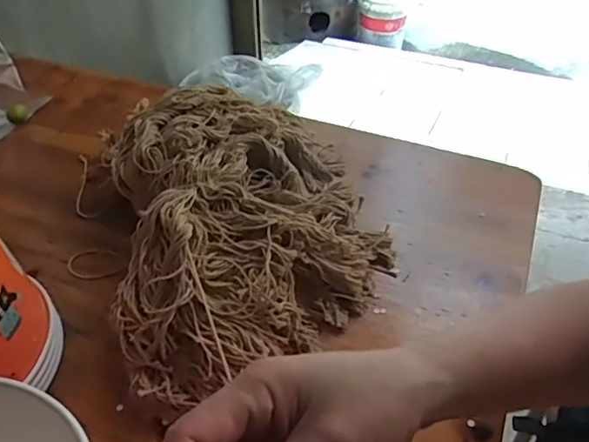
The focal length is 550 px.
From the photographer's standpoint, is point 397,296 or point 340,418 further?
point 397,296

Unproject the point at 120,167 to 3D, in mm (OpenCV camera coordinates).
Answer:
(-157, -48, 492)

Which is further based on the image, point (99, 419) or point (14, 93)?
point (14, 93)

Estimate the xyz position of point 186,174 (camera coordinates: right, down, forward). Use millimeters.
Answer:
(-96, -41, 483)

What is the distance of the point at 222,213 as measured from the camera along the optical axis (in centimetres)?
46.2

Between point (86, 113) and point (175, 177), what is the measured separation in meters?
0.282

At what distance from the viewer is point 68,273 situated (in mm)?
498

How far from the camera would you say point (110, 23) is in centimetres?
114.0

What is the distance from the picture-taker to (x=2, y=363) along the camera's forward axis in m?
0.363

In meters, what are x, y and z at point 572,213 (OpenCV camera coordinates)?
(0.791, -0.021, 1.559)

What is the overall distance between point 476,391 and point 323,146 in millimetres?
397

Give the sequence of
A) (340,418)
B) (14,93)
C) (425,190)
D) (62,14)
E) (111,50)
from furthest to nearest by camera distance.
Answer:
(111,50)
(62,14)
(14,93)
(425,190)
(340,418)

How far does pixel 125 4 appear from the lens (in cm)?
116.1

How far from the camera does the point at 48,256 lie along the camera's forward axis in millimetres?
510

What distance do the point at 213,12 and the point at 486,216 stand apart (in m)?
1.082

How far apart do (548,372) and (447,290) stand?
0.180 metres

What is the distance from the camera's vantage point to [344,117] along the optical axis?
2.764 m

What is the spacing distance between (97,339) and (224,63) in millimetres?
1009

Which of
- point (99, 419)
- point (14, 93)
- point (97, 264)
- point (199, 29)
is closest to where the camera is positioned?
point (99, 419)

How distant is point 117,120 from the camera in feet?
2.254

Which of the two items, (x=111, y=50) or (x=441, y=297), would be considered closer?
(x=441, y=297)

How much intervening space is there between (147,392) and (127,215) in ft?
0.690

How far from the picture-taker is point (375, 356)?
25.3cm
